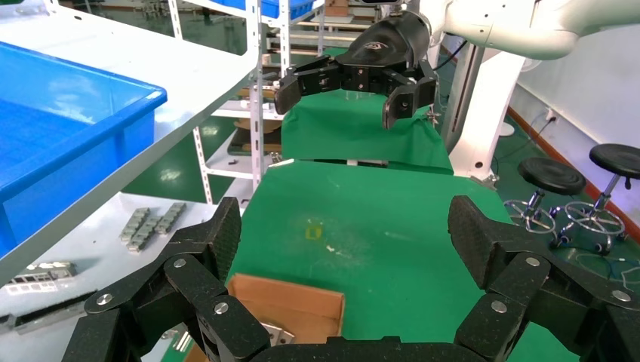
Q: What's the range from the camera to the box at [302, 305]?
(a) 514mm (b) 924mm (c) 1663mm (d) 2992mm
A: (a) 514mm
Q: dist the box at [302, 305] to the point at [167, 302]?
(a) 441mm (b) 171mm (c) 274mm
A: (a) 441mm
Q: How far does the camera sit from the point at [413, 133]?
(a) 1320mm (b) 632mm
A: (a) 1320mm
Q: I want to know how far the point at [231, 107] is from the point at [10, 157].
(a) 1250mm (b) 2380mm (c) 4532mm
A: (a) 1250mm
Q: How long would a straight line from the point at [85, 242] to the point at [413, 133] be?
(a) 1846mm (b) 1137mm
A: (b) 1137mm
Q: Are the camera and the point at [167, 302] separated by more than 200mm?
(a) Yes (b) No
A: (b) No
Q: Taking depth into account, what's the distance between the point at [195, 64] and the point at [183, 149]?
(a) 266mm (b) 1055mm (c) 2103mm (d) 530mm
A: (c) 2103mm
